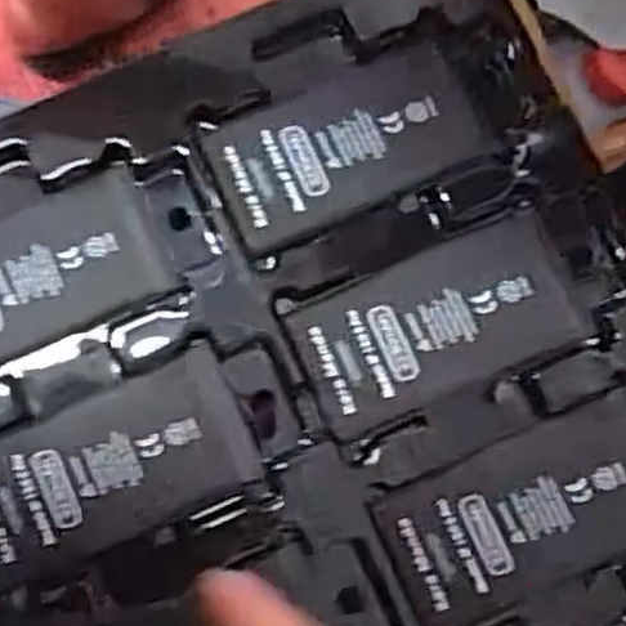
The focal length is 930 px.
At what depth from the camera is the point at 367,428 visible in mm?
279

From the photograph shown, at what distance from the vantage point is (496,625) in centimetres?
27.5

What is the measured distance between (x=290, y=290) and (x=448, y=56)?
0.290ft

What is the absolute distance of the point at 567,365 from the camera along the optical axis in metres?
0.287

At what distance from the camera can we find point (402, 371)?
28.3 cm

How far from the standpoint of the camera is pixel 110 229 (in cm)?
28.0

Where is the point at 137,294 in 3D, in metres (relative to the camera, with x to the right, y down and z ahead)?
(-0.053, -0.006, 0.279)

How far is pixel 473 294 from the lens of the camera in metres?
0.289

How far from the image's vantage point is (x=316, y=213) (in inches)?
11.35

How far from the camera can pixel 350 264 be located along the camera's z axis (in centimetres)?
28.6

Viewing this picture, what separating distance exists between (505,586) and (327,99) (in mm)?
153

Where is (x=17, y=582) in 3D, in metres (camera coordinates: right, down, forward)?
(-0.085, 0.078, 0.262)

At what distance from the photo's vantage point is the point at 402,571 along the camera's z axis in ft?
0.901

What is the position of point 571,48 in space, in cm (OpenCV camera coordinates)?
(17.4, -18.0, 65.3)

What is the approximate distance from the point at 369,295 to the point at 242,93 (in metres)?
0.074

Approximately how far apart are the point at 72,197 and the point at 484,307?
0.130 meters

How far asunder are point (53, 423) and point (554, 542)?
150 millimetres

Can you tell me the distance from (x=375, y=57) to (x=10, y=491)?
6.79 inches
